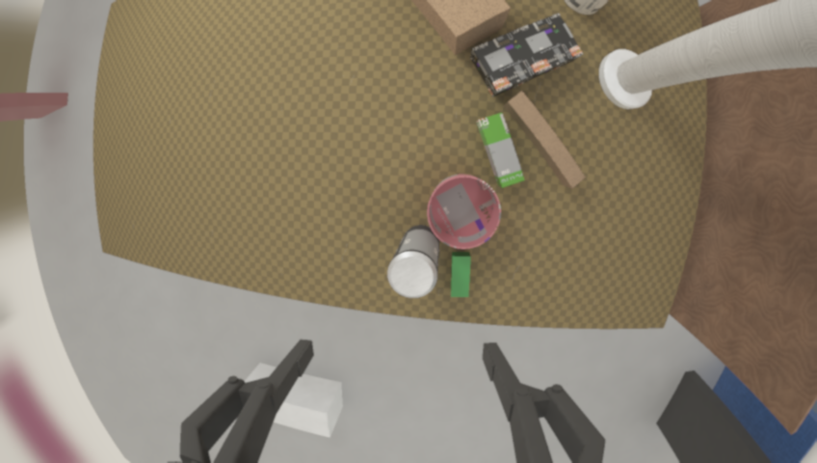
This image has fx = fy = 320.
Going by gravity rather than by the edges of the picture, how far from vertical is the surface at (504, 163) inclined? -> About 90°
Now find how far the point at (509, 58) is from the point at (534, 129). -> About 0.097 m
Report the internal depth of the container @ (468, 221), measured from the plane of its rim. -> About 0.048 m
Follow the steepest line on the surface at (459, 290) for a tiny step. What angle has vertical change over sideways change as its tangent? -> About 0°
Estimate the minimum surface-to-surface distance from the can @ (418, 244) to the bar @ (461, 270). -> About 0.020 m
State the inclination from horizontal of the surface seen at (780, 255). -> About 90°
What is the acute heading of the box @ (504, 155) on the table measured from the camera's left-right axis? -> About 70°
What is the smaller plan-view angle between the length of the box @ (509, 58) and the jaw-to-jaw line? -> About 28°
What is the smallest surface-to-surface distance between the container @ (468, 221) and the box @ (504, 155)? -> About 0.012 m
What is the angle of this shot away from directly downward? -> About 15°
